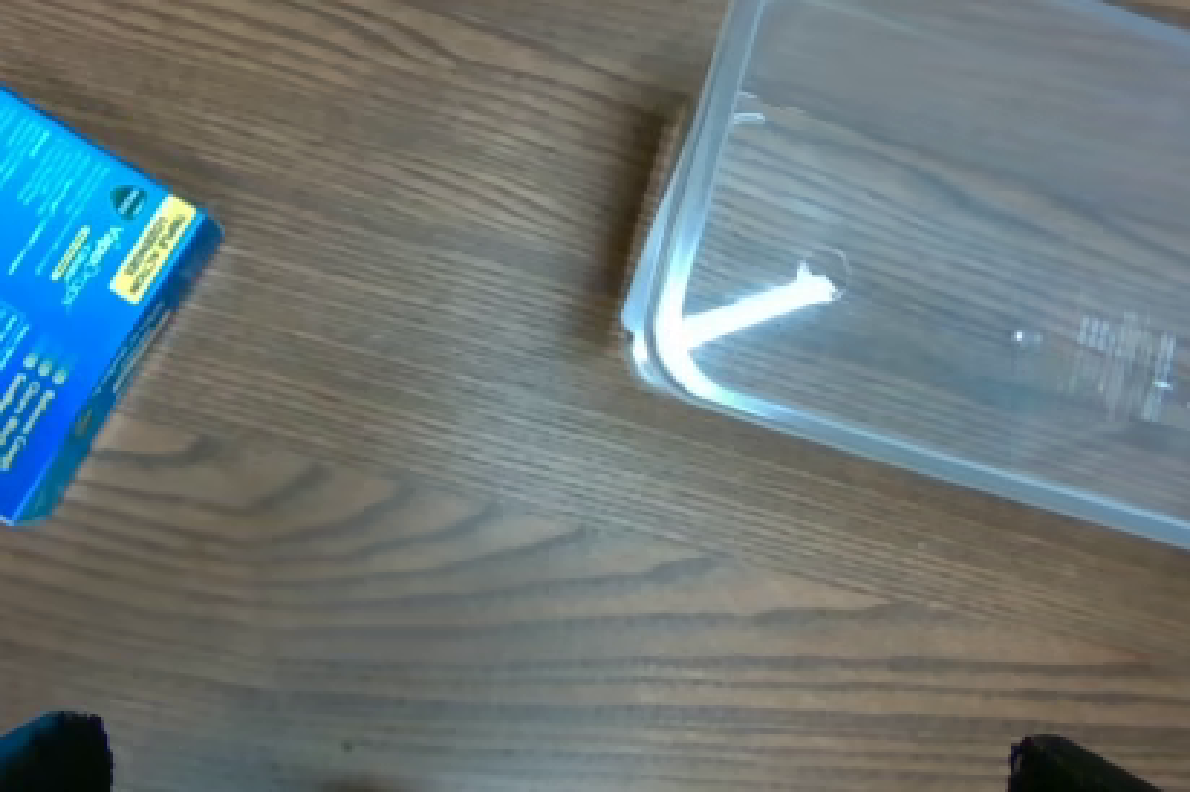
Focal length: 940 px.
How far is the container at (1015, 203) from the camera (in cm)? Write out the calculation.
Actual span ≈ 19.3 cm
Edges: (1034, 504), (1183, 33)
Span in the image = √((1183 - 1034)² + (504 - 33)²) = 494 px
Depth = focal length × actual span / span in the image = 940 × 19.3 / 494 = 36.7 cm
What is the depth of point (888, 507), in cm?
34.5
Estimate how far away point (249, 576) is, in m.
0.316
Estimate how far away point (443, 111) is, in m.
0.325
